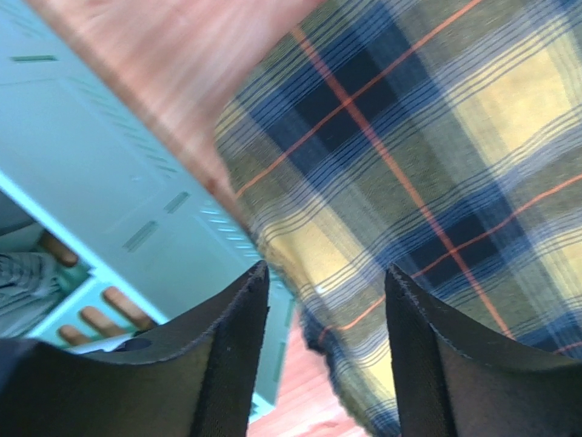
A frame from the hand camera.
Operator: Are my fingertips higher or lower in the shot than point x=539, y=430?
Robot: higher
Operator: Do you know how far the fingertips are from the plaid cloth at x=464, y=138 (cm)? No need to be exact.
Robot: 10 centimetres
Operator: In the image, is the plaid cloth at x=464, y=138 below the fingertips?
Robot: no
